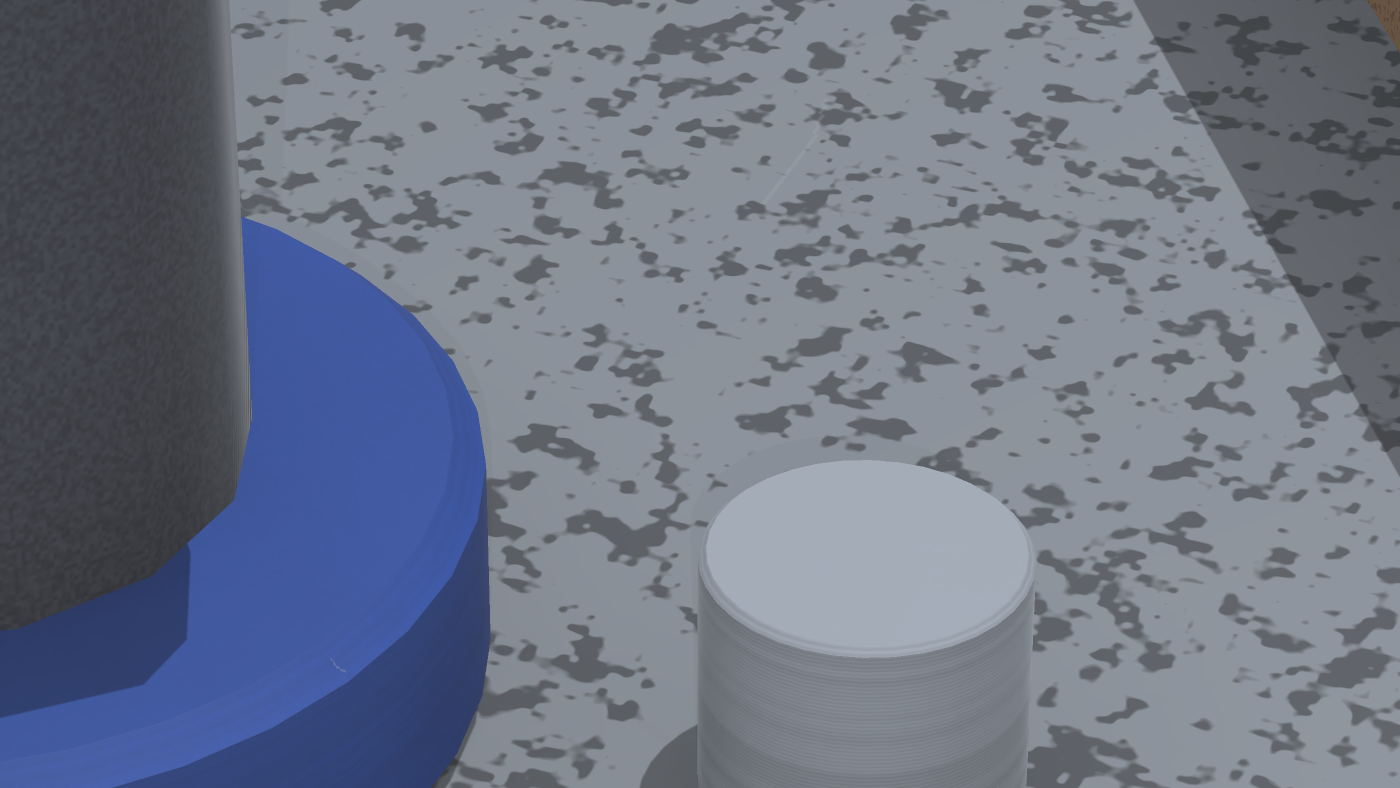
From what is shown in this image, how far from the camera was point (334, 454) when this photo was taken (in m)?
0.653

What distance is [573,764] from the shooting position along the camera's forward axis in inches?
25.89

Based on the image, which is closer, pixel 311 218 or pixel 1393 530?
pixel 1393 530

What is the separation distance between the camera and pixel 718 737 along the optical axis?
2.094ft

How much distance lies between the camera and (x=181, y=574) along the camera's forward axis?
2.071 ft

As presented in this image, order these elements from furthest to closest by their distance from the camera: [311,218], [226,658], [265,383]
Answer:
[311,218] → [265,383] → [226,658]

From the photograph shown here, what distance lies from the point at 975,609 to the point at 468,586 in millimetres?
65

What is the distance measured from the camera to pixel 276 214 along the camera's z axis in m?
0.767

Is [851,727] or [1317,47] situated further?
[1317,47]

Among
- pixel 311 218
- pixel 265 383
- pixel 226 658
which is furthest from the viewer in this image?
pixel 311 218

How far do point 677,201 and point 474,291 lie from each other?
38mm

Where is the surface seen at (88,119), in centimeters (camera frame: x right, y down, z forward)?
(-6.9, -3.1, 59.3)

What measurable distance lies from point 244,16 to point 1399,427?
0.664ft

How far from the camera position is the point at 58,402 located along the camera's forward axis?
0.610 metres

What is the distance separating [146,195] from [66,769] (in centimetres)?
6.7

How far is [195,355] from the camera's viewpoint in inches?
24.65

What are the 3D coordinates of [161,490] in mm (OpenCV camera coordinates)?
(-64, 12, 628)

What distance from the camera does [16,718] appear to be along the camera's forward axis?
23.91 inches

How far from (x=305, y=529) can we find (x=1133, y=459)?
0.430ft

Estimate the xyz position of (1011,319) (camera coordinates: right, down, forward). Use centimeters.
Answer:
(4.4, -1.1, 74.4)

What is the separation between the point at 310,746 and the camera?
619 mm

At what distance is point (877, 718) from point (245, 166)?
0.632ft
